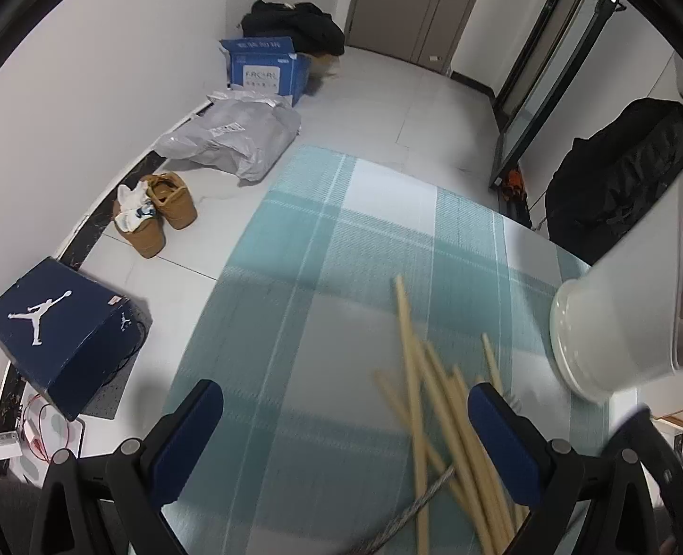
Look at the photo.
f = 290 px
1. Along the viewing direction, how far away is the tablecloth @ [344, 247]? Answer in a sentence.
As far as I can tell, the tablecloth @ [344, 247] is 0.20 meters from the camera.
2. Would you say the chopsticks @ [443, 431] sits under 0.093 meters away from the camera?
no
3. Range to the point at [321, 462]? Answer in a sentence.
The range from the camera to the point at [321, 462] is 0.13 meters.
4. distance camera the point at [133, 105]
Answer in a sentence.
As far as I can tell, the point at [133, 105] is 0.56 meters from the camera.
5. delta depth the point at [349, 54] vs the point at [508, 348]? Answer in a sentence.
The point at [349, 54] is more remote from the camera than the point at [508, 348] by 1.46 meters.
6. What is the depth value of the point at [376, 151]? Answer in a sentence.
The point at [376, 151] lies at roughly 0.98 meters from the camera.
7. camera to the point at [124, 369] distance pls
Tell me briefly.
The point at [124, 369] sits 0.45 meters from the camera.
